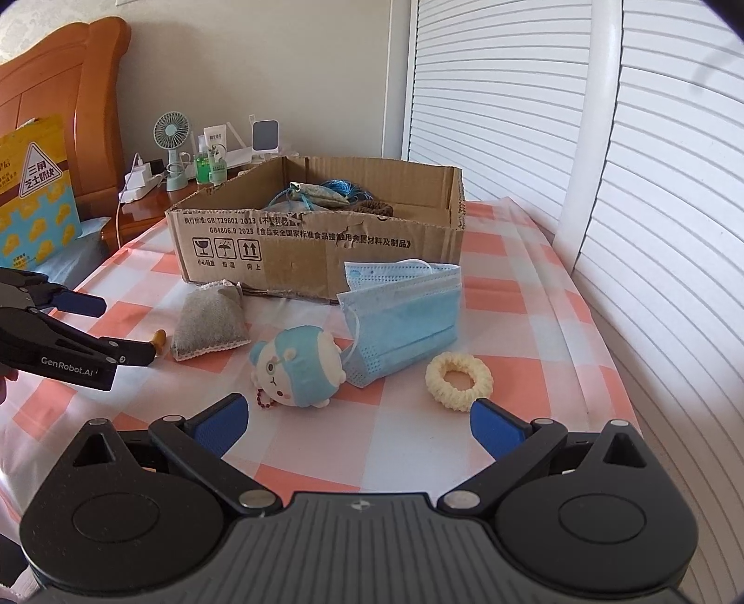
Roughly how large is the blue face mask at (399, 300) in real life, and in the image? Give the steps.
Actual size ≈ 7.4 cm
Opposite edges: (398, 262), (403, 368)
Apparent size = √((403 - 398)² + (368 - 262)²) = 106 px
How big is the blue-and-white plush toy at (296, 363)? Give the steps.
Actual size ≈ 4.4 cm
Opposite edges: (289, 329), (305, 406)
Apparent size = √((305 - 289)² + (406 - 329)²) = 79 px
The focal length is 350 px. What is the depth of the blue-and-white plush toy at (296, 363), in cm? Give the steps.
Depth = focal length × actual size / apparent size = 350 × 4.4 / 79 = 19.5 cm
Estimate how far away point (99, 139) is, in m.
0.606
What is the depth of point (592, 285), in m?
0.356
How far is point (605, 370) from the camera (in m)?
0.217
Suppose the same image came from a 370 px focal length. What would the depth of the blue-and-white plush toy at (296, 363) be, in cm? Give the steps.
Depth = focal length × actual size / apparent size = 370 × 4.4 / 79 = 20.6 cm
